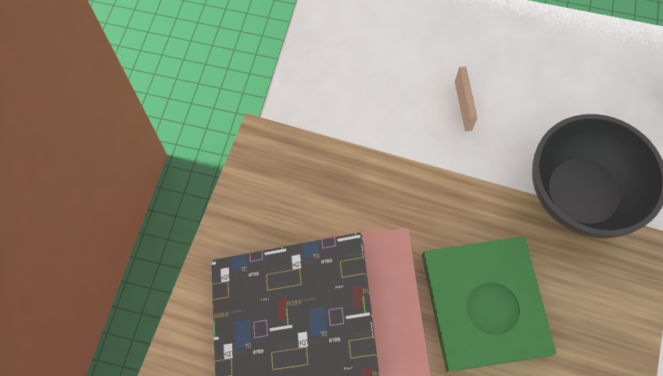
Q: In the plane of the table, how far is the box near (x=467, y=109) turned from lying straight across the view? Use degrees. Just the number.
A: 83
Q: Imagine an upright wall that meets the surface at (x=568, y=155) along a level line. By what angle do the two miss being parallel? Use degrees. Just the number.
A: 45
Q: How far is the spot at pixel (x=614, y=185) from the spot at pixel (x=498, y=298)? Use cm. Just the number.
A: 14
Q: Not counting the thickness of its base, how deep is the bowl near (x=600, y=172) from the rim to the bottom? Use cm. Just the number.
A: 4
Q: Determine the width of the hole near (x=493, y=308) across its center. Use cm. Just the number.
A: 4
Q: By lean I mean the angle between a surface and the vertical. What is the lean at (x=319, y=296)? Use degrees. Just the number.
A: 74
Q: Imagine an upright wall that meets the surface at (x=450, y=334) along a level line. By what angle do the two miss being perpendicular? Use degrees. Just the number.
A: 0
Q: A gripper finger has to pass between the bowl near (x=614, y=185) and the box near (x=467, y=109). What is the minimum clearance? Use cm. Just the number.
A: 6
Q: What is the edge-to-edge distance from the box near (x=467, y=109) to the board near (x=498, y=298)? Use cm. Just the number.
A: 10
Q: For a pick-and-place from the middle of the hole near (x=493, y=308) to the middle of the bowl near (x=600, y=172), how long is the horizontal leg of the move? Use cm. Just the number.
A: 13
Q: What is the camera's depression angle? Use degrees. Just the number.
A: 67
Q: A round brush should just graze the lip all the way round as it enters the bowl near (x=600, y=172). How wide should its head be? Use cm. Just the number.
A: 9
